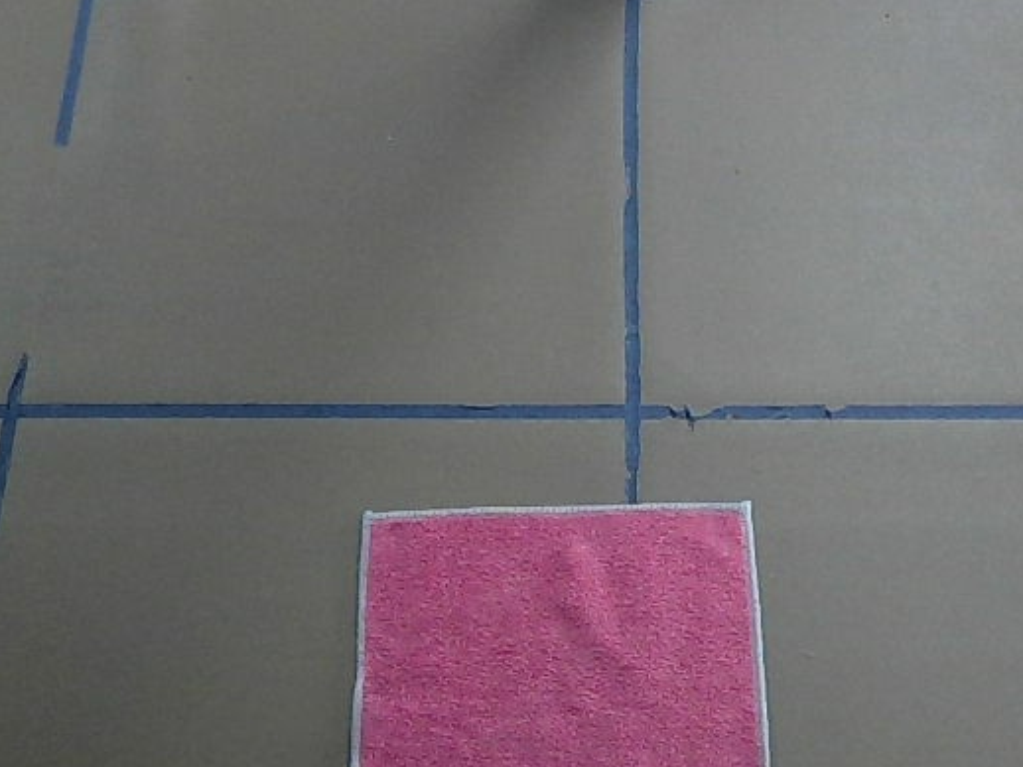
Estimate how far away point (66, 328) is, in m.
0.92
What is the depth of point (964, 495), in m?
0.88
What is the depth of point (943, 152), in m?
0.97
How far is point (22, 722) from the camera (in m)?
0.82
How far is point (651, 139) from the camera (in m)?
0.97
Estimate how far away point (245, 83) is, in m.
0.99
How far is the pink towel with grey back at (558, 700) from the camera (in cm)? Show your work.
Actual size: about 24.7 cm
Endpoints: (353, 705), (764, 695)
Size in pixels = sqrt((764 - 353)^2 + (705 - 695)^2) = 411 px
Focal length: about 1380 px
Depth = focal length * actual size / size in pixels = 1380 * 24.7 / 411 = 82.9 cm
